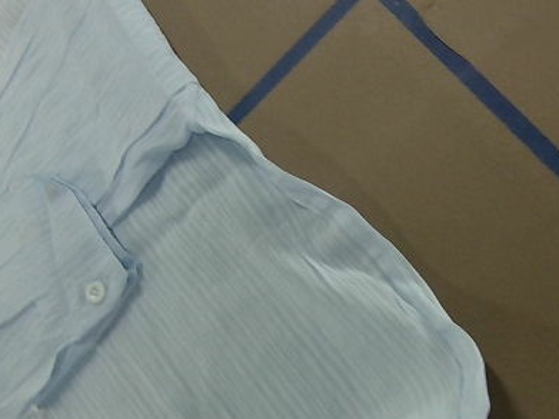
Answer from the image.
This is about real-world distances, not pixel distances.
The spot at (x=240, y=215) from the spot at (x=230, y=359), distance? 3.1 in.
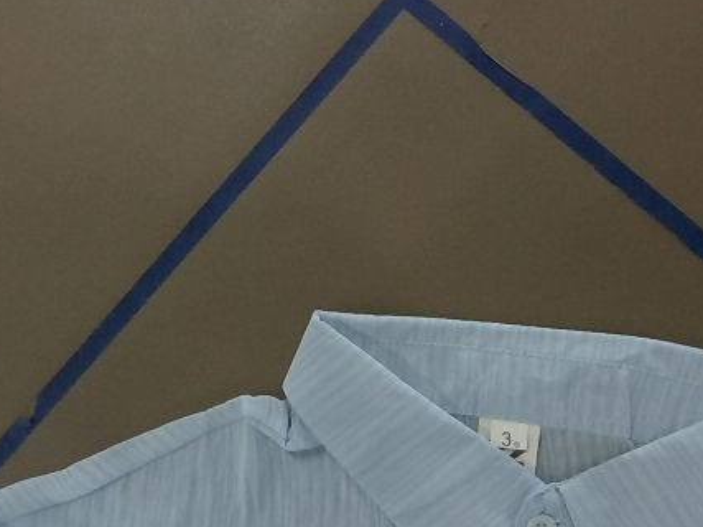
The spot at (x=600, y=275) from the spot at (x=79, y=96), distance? 9.9 in.
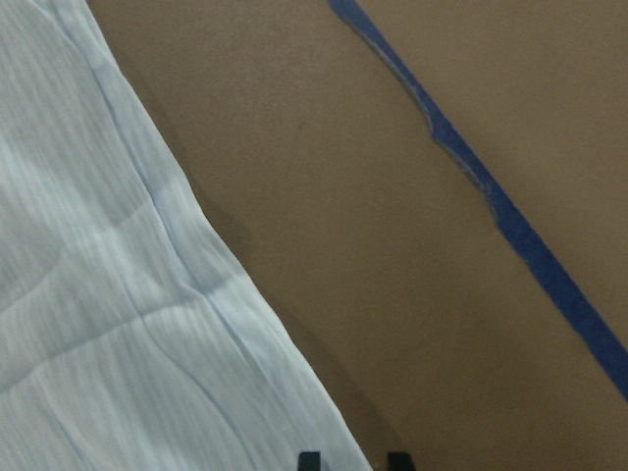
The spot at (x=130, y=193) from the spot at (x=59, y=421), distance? 3.6 in.
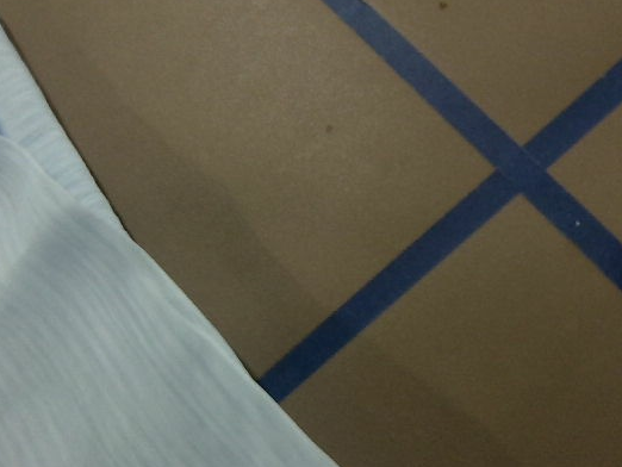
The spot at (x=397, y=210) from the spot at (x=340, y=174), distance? 0.9 in.
